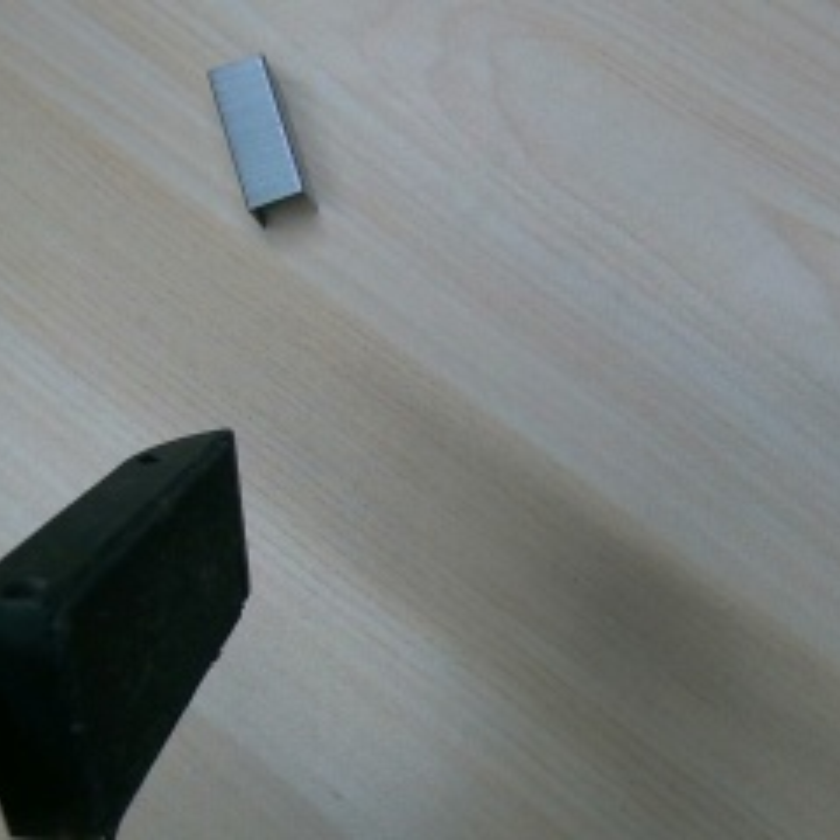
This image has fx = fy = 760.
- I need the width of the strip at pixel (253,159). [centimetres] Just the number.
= 1.3
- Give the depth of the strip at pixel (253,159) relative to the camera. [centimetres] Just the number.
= 15.7
